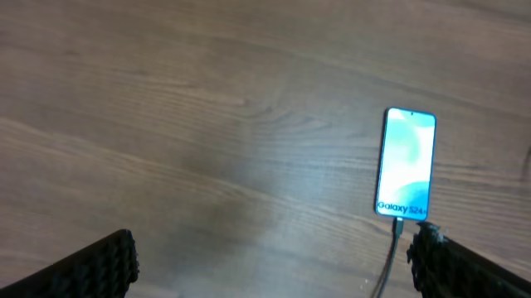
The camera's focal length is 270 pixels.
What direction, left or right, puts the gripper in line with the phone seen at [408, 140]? Right
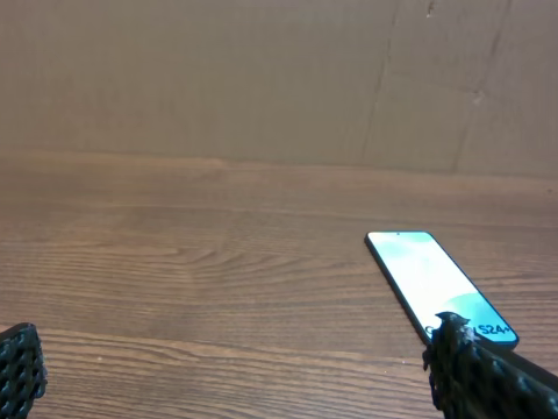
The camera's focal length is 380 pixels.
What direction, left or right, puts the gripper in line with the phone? Right
